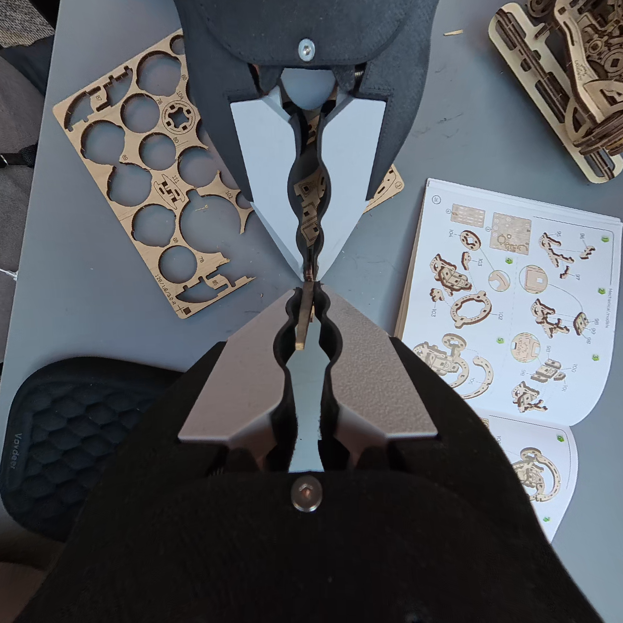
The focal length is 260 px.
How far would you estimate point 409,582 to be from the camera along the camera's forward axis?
40 millimetres

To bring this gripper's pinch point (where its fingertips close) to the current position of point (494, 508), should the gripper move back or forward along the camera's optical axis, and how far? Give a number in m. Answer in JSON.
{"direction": "back", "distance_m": 0.102}

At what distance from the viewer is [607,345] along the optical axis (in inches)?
6.93

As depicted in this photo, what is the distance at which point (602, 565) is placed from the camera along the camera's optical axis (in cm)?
19.8

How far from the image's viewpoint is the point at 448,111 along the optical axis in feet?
0.599

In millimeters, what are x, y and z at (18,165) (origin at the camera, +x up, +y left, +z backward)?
(121, 243, -216)

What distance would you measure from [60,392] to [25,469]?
59 mm

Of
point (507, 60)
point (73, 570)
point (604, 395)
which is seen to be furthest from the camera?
point (604, 395)

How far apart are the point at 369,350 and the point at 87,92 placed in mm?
250

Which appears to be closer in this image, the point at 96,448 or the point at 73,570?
the point at 73,570

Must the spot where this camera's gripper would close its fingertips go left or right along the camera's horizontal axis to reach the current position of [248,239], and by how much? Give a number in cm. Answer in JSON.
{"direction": "left", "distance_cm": 4.3}

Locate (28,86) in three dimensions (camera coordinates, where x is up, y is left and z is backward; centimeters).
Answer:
(21.5, 27.0, -25.0)

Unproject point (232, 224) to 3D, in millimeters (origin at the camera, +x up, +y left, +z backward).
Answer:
(62, 56, -185)

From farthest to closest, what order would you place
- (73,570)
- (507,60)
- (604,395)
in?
(604,395) → (507,60) → (73,570)

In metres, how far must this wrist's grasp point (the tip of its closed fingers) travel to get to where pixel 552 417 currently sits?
0.199

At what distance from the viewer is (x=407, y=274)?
7.36 inches

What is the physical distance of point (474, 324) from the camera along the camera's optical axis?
0.175 meters

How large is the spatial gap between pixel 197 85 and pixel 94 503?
13.5cm

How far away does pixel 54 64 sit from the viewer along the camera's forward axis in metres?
0.178

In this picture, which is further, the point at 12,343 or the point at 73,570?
the point at 12,343

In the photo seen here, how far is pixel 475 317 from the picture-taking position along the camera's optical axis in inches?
6.92

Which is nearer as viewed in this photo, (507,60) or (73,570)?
(73,570)

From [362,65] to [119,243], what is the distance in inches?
7.19

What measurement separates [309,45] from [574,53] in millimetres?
169

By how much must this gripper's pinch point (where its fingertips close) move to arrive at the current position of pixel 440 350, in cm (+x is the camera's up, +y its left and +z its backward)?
(-3.9, -8.8, -2.2)

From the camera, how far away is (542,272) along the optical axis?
181 millimetres

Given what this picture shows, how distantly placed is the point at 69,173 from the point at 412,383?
254mm
